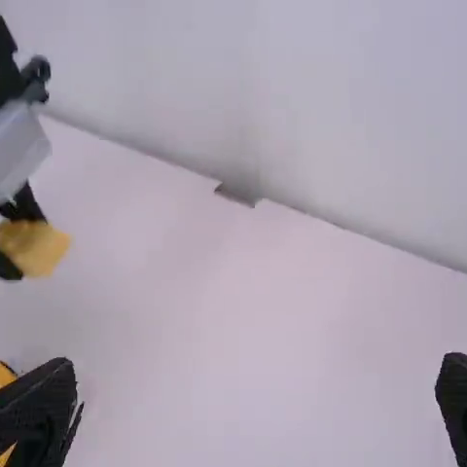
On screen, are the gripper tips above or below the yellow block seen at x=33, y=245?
The gripper tips appear below the yellow block seen at x=33, y=245 in the picture.
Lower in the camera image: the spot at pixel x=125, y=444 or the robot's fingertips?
The spot at pixel x=125, y=444 is lower in the camera image.
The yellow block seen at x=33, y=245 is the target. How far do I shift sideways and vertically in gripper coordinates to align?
You'd move 0.143m to the left and 0.037m down.
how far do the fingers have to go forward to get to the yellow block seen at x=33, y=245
Roughly 0.144m.
